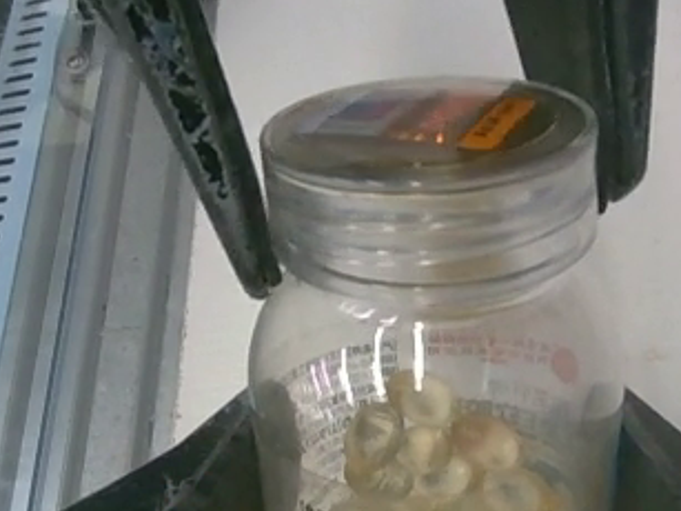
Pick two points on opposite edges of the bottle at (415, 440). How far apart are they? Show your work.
Actual size ≈ 4.7 cm
Opposite edges: (259, 456), (617, 420)
Apparent size = √((617 − 259)² + (456 − 420)²) = 360 px
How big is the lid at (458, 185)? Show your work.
Actual size ≈ 3.7 cm
Opposite edges: (267, 185), (593, 185)
Apparent size = 593 − 267 = 326 px
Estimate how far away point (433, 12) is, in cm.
44.0
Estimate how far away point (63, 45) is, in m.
0.472
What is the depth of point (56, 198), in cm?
42.9
